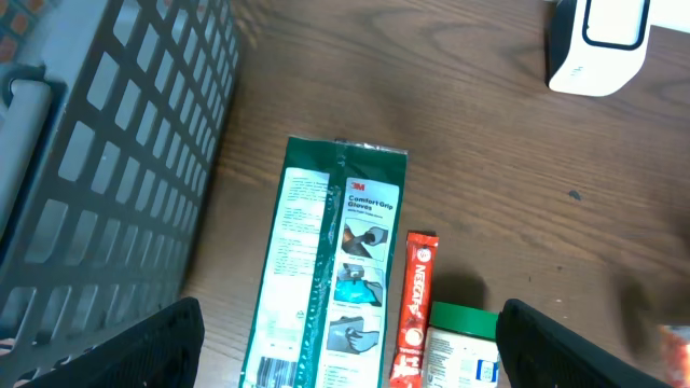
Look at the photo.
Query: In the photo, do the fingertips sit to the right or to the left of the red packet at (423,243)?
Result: left
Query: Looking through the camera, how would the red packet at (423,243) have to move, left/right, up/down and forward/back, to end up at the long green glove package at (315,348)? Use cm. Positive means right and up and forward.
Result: (-11.4, -9.7, -4.2)
